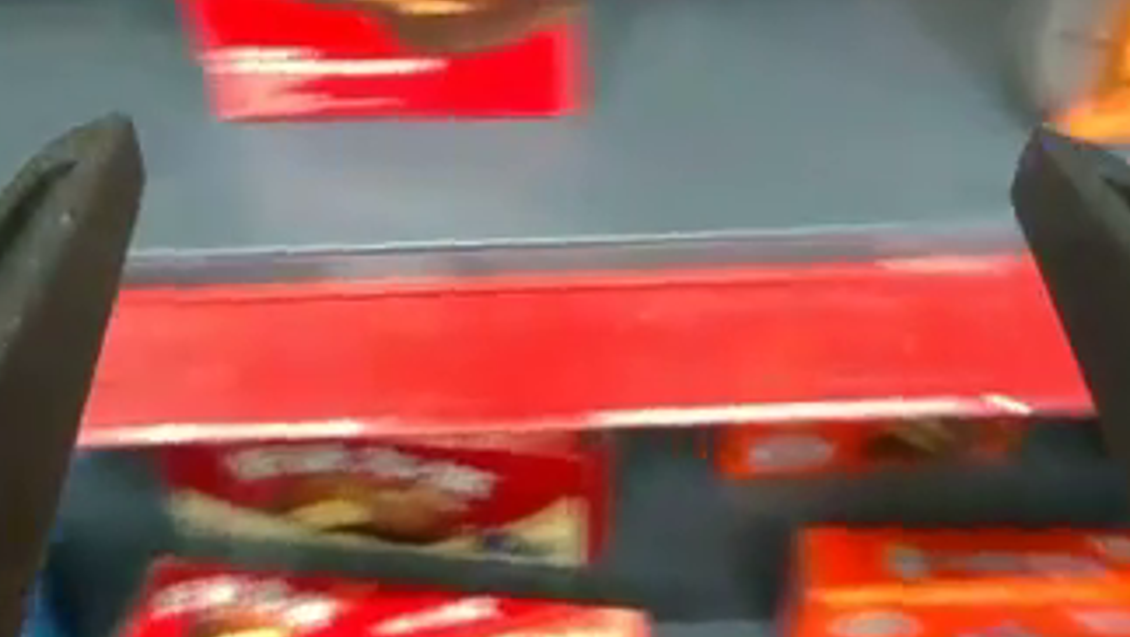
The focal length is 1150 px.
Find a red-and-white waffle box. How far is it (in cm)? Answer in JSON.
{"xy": [460, 495], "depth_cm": 65.5}
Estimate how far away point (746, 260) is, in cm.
31.3
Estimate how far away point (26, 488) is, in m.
0.091
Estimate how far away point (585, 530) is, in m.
0.664
